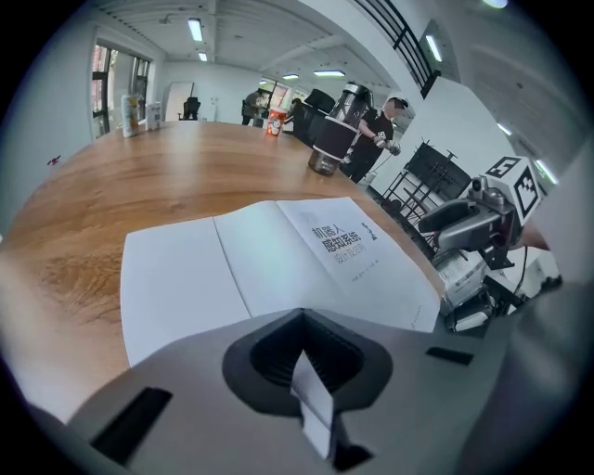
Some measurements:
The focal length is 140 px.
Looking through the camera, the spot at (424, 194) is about 2.211 metres away.
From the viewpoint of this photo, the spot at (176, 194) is 0.147 metres away.
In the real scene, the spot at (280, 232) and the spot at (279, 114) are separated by 0.640 metres, point to point.
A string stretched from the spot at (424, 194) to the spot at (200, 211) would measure 3.444 metres.
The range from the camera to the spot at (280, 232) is 0.154 metres.
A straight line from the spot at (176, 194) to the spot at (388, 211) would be 3.376 metres long.
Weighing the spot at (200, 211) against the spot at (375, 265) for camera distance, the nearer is the spot at (200, 211).
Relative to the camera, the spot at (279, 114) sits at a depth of 0.489 metres.
